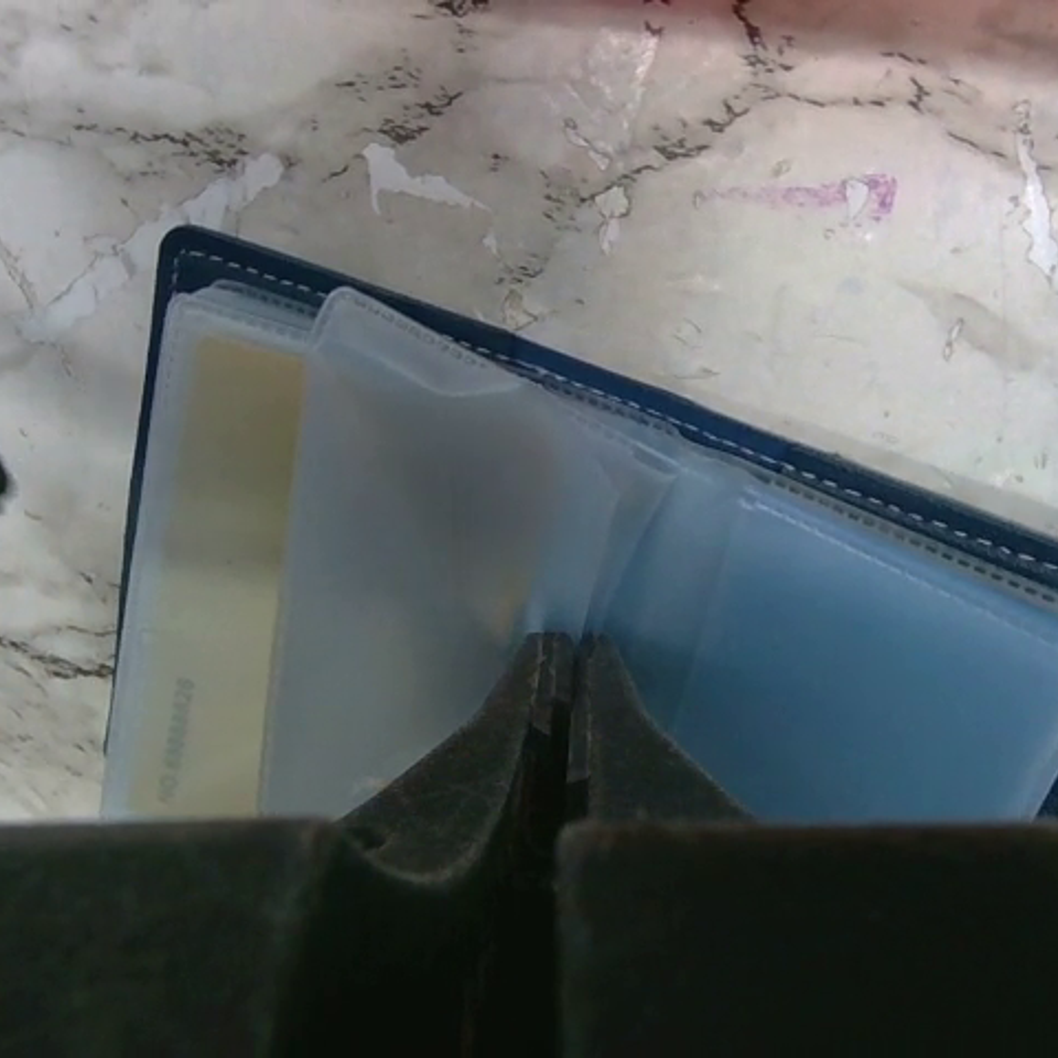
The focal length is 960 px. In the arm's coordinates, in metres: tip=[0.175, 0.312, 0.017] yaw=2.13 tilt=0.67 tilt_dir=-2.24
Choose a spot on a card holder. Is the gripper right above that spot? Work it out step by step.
Card holder: pixel (900, 662)
Going straight down, the gripper lands at: (588, 643)
Offset right in the image ~ 0.048 m
Offset up in the image ~ 0.004 m
Image right, in the arm's axes = (cos(yaw), sin(yaw)) = (cos(2.13), sin(2.13)) = (-0.531, 0.848)
Image up, in the arm's axes = (-sin(yaw), cos(yaw)) = (-0.848, -0.531)
Move = offset right * image right + offset up * image up = 0.048 * (-0.531, 0.848) + 0.004 * (-0.848, -0.531) = (-0.029, 0.039) m
New position = tip + move = (0.175, 0.312) + (-0.029, 0.039) = (0.146, 0.351) m
Length of the move = sqrt((-0.029)**2 + 0.039**2) = 0.049 m
Lined up (within 0.02 m)? 0.049 >= 0.02, so no
